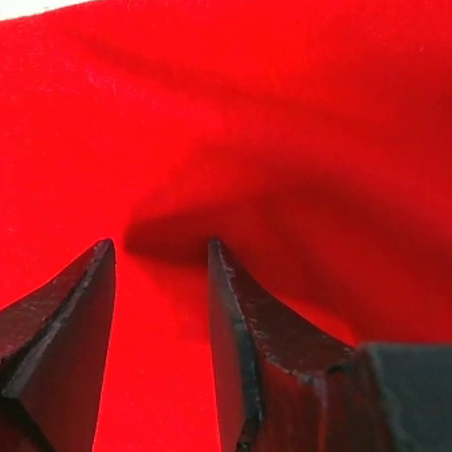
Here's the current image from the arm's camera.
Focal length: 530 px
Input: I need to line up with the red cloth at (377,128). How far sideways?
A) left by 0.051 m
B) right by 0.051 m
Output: B) right by 0.051 m
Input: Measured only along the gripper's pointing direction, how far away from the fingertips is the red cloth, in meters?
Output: 0.007 m
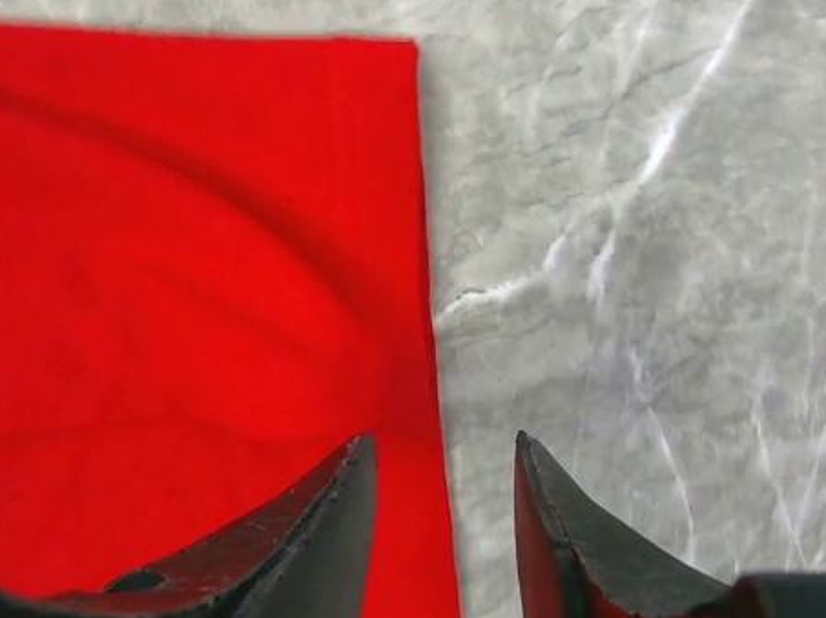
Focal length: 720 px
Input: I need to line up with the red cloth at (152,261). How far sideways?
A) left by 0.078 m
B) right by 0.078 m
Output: A) left by 0.078 m
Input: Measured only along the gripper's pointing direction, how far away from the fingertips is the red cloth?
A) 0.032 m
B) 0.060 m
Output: B) 0.060 m
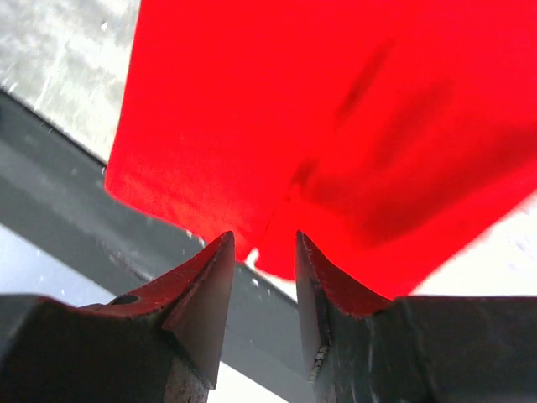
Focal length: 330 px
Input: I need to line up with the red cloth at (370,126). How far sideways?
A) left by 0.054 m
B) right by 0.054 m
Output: B) right by 0.054 m
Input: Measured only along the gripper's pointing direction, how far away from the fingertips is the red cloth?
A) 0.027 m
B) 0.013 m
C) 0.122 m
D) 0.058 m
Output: D) 0.058 m
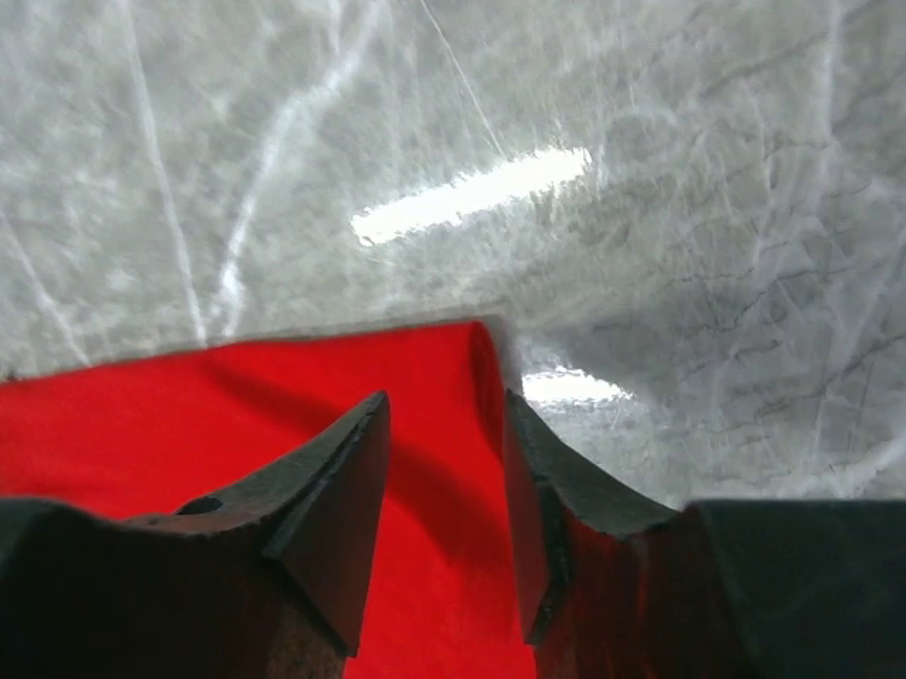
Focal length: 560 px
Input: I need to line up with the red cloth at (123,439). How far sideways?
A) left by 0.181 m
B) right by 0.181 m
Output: A) left by 0.181 m
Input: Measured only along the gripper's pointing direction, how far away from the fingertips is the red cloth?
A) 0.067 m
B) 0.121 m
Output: A) 0.067 m
